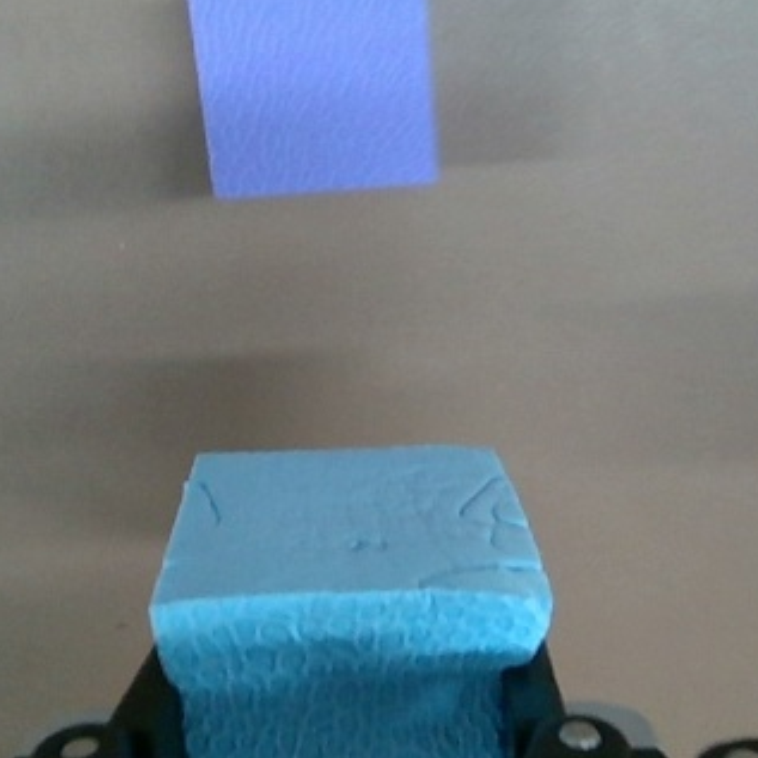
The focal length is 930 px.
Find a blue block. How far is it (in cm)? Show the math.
Location: (309, 39)
Opposite edges: (200, 79), (429, 63)
Size in the image = sqrt((429 - 200)^2 + (79 - 63)^2) = 230 px
Physical size: about 5.6 cm
Distance from the camera = focal length * physical size / size in the image = 930 * 5.6 / 230 = 22.6 cm
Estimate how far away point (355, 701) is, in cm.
14.0
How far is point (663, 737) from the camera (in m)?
0.358
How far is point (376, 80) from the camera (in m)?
0.227
